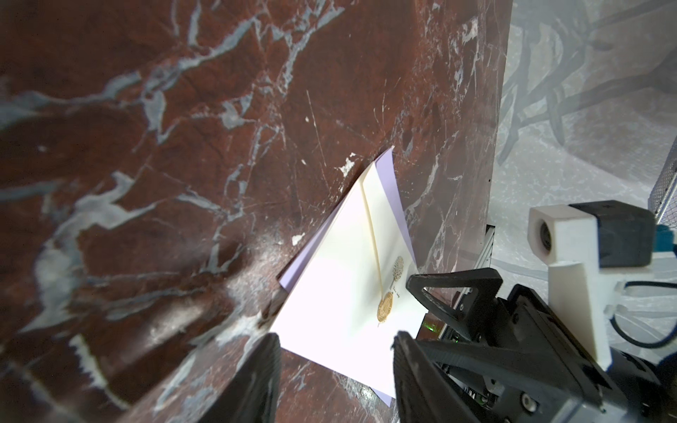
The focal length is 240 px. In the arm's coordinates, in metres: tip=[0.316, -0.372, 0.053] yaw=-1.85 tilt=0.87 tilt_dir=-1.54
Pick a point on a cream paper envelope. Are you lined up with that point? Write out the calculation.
Cream paper envelope: at (360, 259)
Where the gripper would land if lowered vertically: (279, 304)
Error right in the image ≈ 0.066 m
Error up in the image ≈ 0.001 m
Image right, in the arm's axes = (cos(yaw), sin(yaw)) = (cos(-1.85), sin(-1.85)) = (-0.276, -0.961)
Image up, in the arm's axes = (-sin(yaw), cos(yaw)) = (0.961, -0.276)
Move = error right × image right + error up × image up = 0.066 × (-0.276, -0.961) + 0.001 × (0.961, -0.276) = (-0.017, -0.064) m
New position = tip + move = (0.316, -0.372) + (-0.017, -0.064) = (0.299, -0.436) m
Distance to move = √((-0.017)² + (-0.064)²) = 0.066 m
Lined up (within 0.02 m)? 0.066 ≥ 0.02, so no
